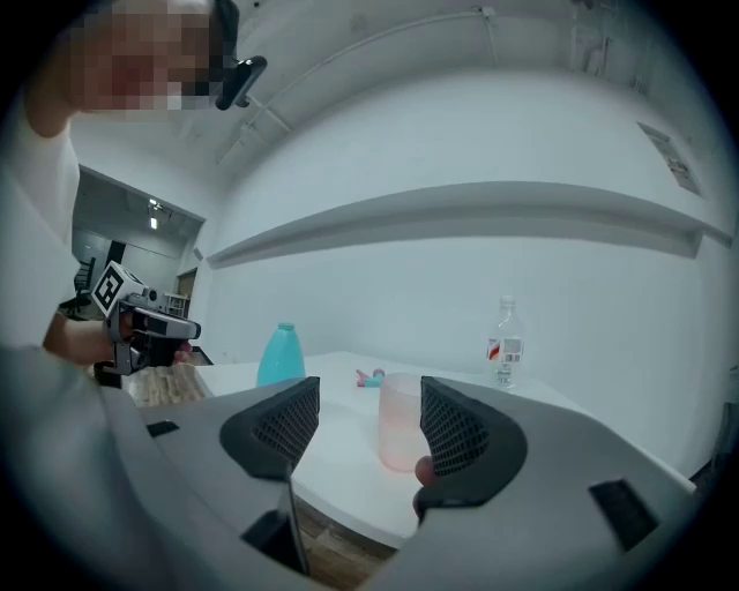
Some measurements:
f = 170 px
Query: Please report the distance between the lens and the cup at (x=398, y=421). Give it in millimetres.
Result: 147 mm
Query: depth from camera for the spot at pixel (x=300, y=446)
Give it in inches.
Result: 2.7 in
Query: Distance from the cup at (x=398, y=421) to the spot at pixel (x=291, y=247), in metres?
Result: 1.349 m
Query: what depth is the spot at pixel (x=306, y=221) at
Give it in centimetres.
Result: 103.5 cm
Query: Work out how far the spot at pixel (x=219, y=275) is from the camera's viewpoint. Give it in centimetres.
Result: 205.1 cm
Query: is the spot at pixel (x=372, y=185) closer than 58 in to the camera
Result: Yes
